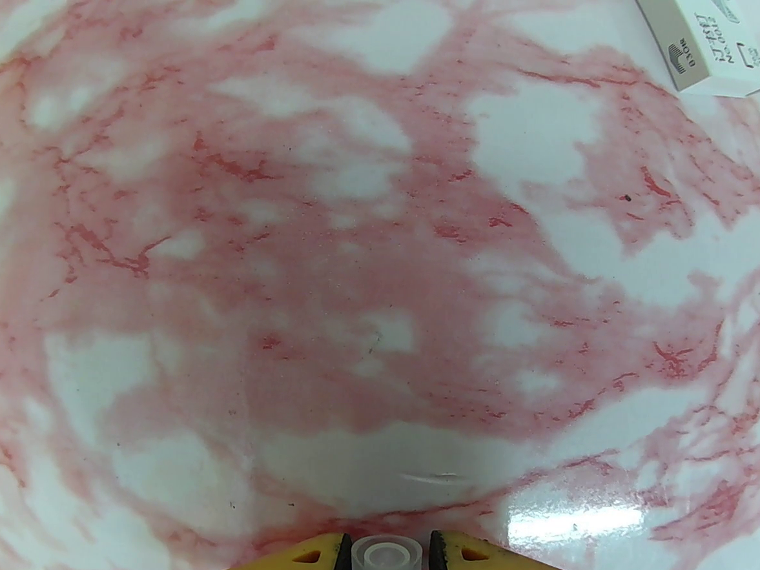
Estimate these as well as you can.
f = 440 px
Query: Give the fingertip-relative position of the small white box seen at [682, 31], gripper frame. Use a full sentence.
Result: To land the fingertips on the small white box seen at [682, 31], translate the gripper 7.3 centimeters to the right, 11.6 centimeters up and 2.1 centimeters forward.
